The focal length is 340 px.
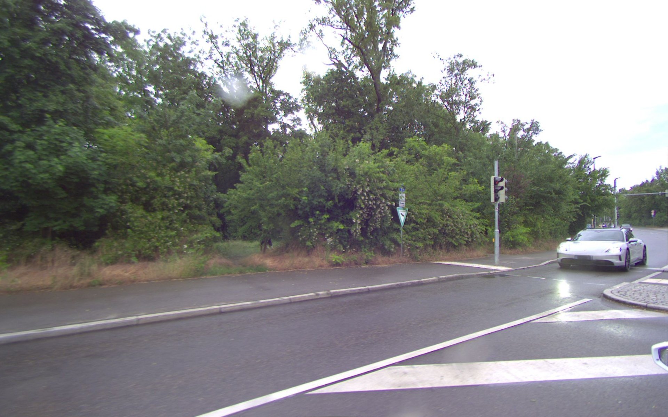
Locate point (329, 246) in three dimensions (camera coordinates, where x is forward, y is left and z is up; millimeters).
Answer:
(12466, 248, -1246)

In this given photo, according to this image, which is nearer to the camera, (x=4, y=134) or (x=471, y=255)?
(x=4, y=134)

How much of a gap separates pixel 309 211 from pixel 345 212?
4.39 feet

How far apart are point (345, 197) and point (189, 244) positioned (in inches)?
224

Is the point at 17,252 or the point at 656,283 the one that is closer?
the point at 656,283

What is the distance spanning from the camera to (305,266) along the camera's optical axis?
36.9 feet

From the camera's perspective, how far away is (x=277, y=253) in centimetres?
1283

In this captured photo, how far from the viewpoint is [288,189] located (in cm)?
1159

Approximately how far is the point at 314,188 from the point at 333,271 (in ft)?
9.81

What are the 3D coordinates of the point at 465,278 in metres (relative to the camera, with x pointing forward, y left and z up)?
(9.33, -3.51, -1.76)

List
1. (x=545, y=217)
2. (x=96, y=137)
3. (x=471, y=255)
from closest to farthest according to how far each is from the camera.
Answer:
(x=96, y=137), (x=471, y=255), (x=545, y=217)

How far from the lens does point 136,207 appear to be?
10.6m

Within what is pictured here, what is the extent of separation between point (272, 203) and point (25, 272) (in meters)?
6.56

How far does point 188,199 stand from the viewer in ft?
37.6

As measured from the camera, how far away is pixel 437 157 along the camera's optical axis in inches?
626

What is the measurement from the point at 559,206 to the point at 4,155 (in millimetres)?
32331

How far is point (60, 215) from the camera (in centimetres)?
950

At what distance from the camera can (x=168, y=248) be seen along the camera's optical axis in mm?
10790

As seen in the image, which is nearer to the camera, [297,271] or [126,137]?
[126,137]

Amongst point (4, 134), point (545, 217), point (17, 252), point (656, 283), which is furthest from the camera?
point (545, 217)

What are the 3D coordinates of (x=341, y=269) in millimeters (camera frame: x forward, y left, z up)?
(12103, -179, -1989)

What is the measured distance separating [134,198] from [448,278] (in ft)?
32.2

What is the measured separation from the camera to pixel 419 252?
14.5m
